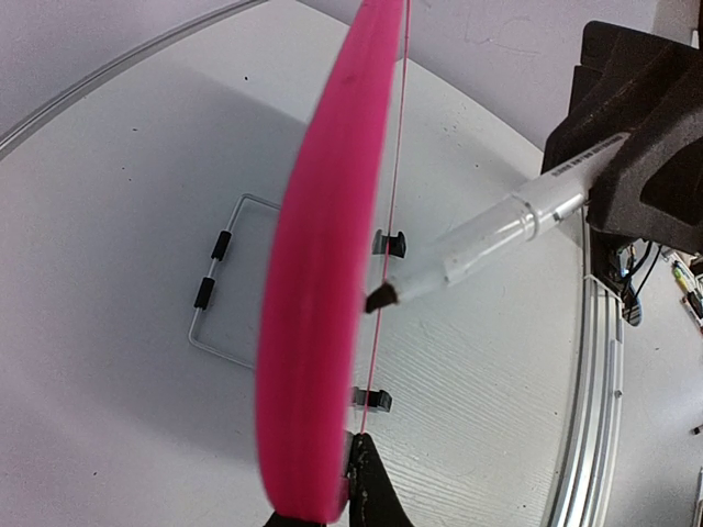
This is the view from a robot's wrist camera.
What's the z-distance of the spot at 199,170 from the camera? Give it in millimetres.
Close to 355 mm.

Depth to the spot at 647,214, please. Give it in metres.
Estimated at 0.073 m.

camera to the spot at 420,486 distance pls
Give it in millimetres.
The camera is 277 mm from the spot at 420,486.

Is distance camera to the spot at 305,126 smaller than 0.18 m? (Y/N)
N

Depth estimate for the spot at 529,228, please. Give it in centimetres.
6.3 cm.

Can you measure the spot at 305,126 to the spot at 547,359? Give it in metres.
~0.407 m

